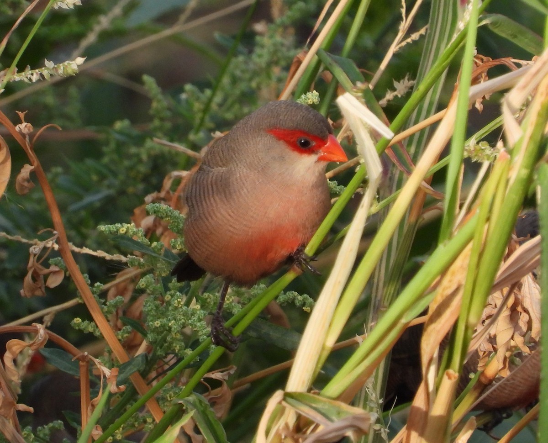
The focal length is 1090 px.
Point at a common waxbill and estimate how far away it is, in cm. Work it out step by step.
Pixel: (257, 199)
Endpoints: (213, 341), (307, 107)
Size in the image = sqrt((307 - 213)^2 + (341 - 107)^2) = 252 px
Actual size: about 7.2 cm
Depth = focal length * actual size / size in the image = 1090 * 7.2 / 252 = 31.1 cm
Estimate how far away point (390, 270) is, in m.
0.278
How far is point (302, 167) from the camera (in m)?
0.308
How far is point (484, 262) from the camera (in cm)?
20.0
